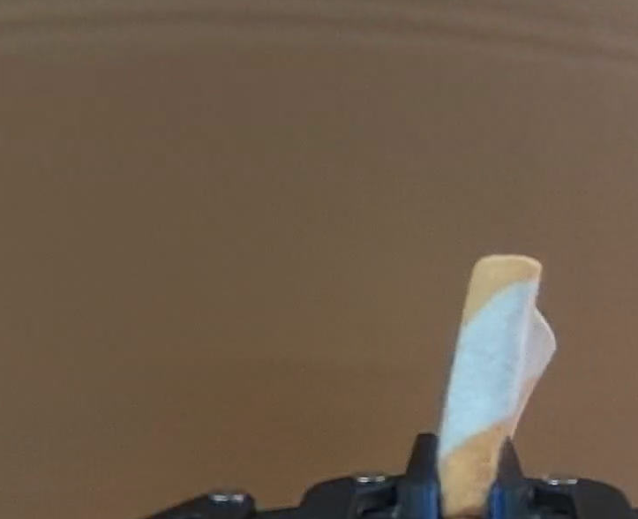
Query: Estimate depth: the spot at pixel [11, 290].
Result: roughly 207 mm
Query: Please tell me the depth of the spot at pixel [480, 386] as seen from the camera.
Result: roughly 126 mm
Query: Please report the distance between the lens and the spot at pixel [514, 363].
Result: roughly 127 mm
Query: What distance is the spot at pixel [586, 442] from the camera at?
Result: roughly 251 mm
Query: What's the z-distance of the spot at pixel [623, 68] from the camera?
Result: roughly 223 mm
